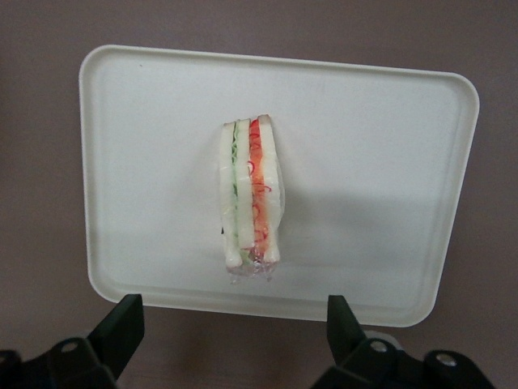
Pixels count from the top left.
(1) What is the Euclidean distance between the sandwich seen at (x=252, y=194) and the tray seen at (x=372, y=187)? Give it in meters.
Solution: approximately 0.136 meters
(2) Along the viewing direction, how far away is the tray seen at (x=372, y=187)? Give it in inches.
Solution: approximately 12.6 inches
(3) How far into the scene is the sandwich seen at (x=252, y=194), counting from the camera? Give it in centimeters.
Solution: approximately 25.5 centimeters
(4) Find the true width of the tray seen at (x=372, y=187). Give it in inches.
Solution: approximately 10.5 inches
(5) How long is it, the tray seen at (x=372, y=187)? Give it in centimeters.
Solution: approximately 38.3 centimeters
